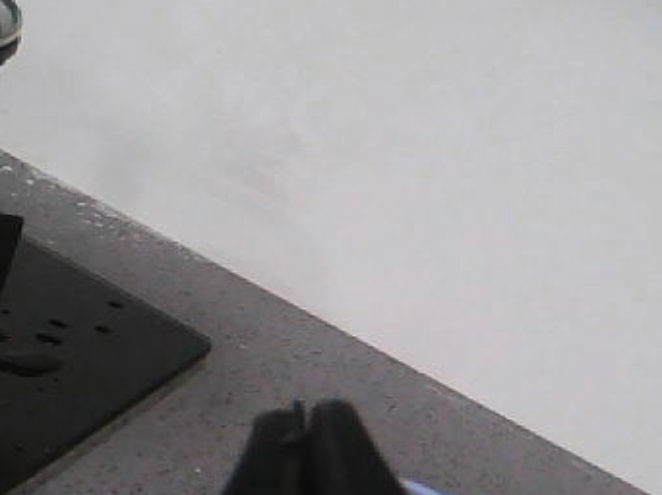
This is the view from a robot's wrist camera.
Tell me how far into the scene point (386, 20) sits, measured from the camera. Use mm. approximately 529 mm
Tell me how far into the scene point (498, 312) sits, measured from the camera. Use mm. approximately 547 mm
Tell me how far into the scene point (299, 60) sits, measured from the camera. Use mm. approximately 554 mm
Tell me how far into the scene point (120, 321) sits, measured from the camera. Use mm. approximately 485 mm
Tell me how far into the scene point (74, 420) sits, measured from the camera. Use mm. approximately 403 mm
Tell me how far into the scene point (417, 232) sits, measured from the camera. Use mm. approximately 553 mm
